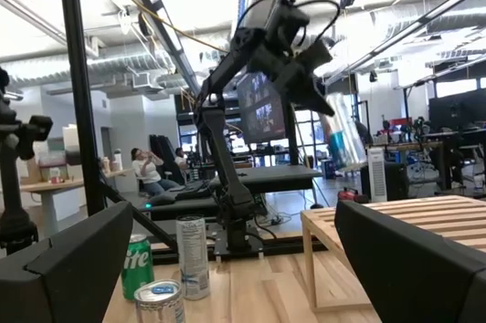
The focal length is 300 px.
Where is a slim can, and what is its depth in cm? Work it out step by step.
Location: (190, 224)
Endpoints: (189, 215), (196, 299)
Apparent size = √((196 - 189)² + (299 - 215)²) = 84 px
Actual size ≈ 16.0 cm
Distance = focal length × actual size / apparent size = 300 × 16.0 / 84 = 57.1 cm
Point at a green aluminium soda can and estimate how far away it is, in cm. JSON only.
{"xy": [137, 269], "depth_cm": 58.1}
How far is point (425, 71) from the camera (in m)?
4.949
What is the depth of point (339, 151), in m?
0.514
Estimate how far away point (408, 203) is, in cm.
45.7
